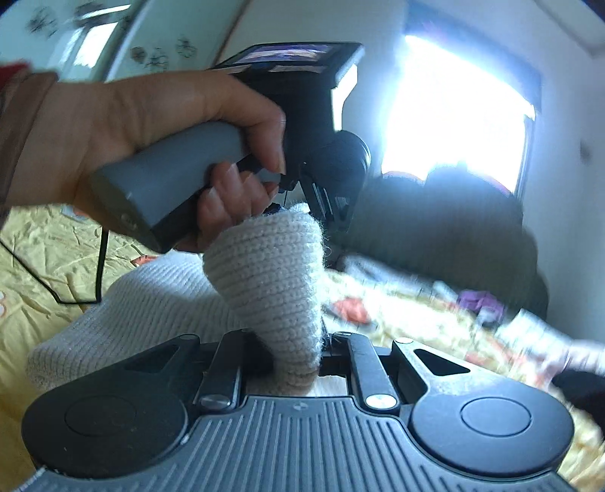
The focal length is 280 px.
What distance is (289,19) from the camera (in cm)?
143.0

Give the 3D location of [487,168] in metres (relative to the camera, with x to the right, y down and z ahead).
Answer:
(1.285, -0.573, 1.542)

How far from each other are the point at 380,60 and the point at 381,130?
51.2 cm

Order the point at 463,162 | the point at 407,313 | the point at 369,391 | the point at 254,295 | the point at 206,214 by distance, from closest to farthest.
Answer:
the point at 369,391
the point at 254,295
the point at 206,214
the point at 407,313
the point at 463,162

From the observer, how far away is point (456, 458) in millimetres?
36

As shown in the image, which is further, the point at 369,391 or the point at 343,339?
the point at 343,339

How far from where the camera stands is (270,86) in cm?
15.1

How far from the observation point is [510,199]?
147.8 cm

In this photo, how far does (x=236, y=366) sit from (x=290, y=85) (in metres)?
0.15

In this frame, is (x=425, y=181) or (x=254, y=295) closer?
(x=254, y=295)

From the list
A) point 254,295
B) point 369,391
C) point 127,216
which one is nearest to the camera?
point 369,391

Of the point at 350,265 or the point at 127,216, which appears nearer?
the point at 127,216

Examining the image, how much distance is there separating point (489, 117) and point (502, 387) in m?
2.15

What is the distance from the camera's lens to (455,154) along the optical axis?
5.087 ft

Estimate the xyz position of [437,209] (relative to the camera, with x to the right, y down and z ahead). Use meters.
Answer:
(0.831, -0.263, 1.534)

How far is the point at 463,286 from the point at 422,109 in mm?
1170

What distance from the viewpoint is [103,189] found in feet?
0.31

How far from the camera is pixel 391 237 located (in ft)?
5.20

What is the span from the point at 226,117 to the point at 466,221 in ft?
5.80

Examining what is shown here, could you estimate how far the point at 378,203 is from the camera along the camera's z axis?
1.56 meters

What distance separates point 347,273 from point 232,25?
180.2cm

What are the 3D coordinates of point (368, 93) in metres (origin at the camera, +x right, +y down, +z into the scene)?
(0.433, -0.989, 1.506)

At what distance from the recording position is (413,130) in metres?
1.55
